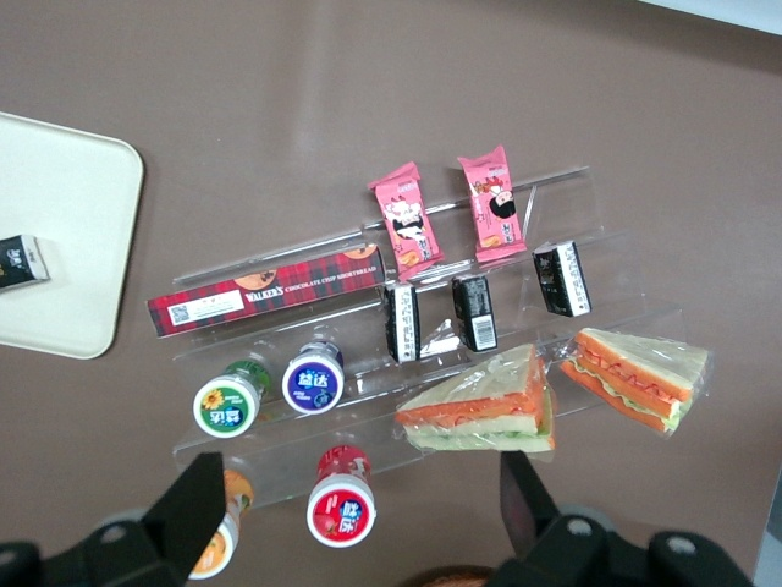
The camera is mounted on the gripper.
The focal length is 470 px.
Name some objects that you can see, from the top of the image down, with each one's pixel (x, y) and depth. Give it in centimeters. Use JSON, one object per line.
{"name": "white tray", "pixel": [76, 191], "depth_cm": 55.6}
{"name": "pink snack package", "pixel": [398, 195], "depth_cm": 52.2}
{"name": "pink snack package", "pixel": [493, 206], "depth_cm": 53.1}
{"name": "small black box", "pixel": [21, 263], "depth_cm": 53.2}
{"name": "small black box", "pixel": [560, 273], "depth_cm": 46.5}
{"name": "red plaid cookie box", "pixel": [334, 274], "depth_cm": 47.9}
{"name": "small black box", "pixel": [473, 306], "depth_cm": 46.0}
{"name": "small black box", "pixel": [402, 327], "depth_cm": 45.7}
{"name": "clear plastic display rack", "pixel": [436, 357], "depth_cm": 60.0}
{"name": "wrapped sandwich", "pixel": [653, 382], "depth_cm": 37.9}
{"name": "wrapped sandwich", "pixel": [504, 402], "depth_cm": 37.4}
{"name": "white bottle green label", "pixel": [224, 409], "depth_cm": 42.0}
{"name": "white bottle red cap", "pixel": [341, 513], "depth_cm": 37.6}

